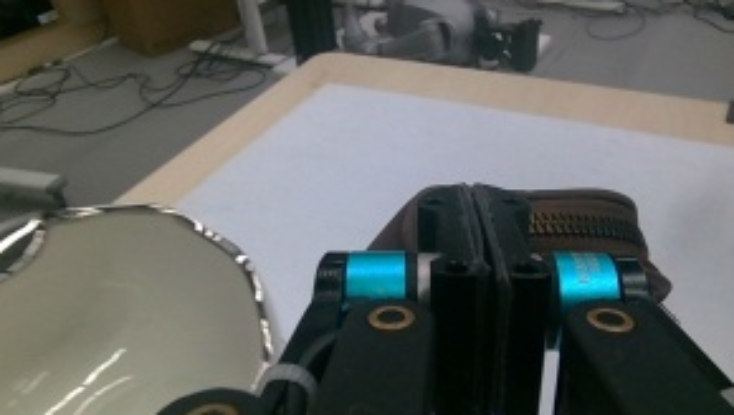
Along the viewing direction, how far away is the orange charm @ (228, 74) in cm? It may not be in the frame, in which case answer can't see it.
can't see it

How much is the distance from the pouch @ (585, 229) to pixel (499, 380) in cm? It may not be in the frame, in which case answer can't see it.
6 cm.

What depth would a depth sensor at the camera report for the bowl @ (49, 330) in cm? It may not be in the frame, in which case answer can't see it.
24 cm.

